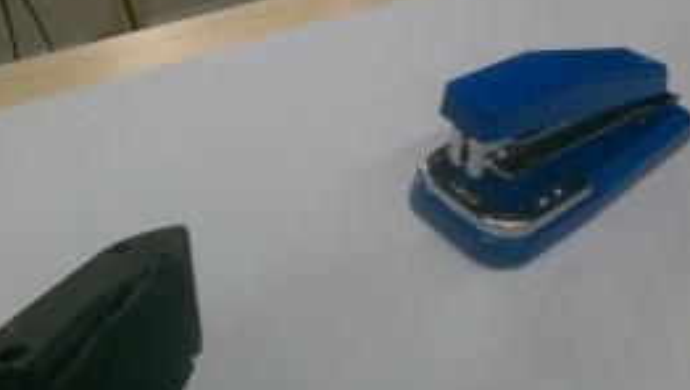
Input: What's the depth to pixel (206,359), in cm? Return JSON.
Output: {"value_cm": 18.0}
Input: From the camera, how far is pixel (312,296), in cm? Return JSON.
Output: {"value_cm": 19.6}
Input: Work out how far pixel (659,251) is from the camera's viewpoint. Answer in cm. Return JSON.
Output: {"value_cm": 19.9}
Input: Distance of pixel (98,117) from the lens, in cm? Return JSON.
Output: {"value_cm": 28.8}
